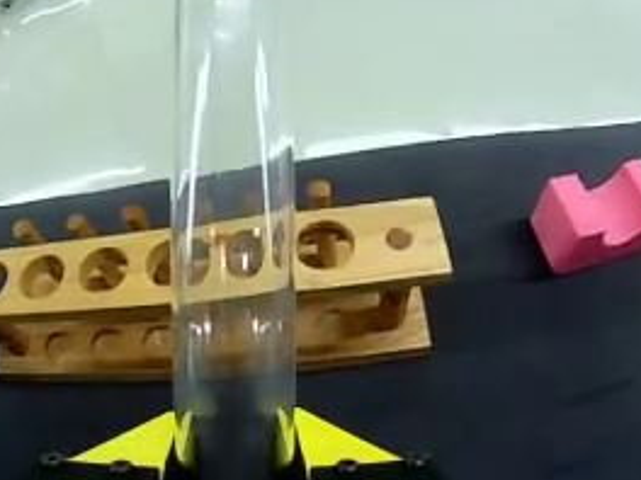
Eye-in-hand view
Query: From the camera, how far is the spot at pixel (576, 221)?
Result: 24.7 cm
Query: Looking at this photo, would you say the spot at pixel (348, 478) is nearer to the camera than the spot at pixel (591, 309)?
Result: yes
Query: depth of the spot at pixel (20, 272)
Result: 19.3 cm
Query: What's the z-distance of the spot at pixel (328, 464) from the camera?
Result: 8.7 cm
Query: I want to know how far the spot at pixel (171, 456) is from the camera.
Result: 8.7 cm
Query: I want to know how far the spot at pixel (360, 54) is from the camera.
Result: 173.7 cm
